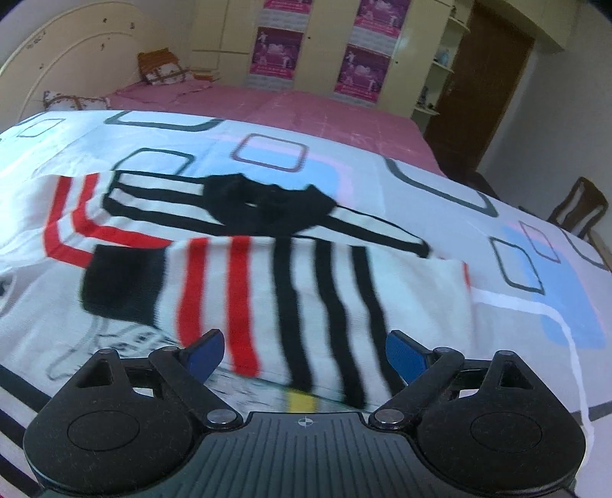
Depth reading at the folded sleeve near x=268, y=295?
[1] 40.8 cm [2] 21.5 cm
2

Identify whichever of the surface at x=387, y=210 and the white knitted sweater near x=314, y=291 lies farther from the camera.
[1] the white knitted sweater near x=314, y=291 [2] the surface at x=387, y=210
2

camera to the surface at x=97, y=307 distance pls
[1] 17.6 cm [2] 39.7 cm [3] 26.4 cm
1

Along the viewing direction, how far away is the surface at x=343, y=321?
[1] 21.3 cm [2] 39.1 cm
1

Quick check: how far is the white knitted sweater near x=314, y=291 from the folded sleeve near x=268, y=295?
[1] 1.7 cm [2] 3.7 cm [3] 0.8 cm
2

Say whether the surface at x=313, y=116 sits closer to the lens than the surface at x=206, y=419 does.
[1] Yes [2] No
2

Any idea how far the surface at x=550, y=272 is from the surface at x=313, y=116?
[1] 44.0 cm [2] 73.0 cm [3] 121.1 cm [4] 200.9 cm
3

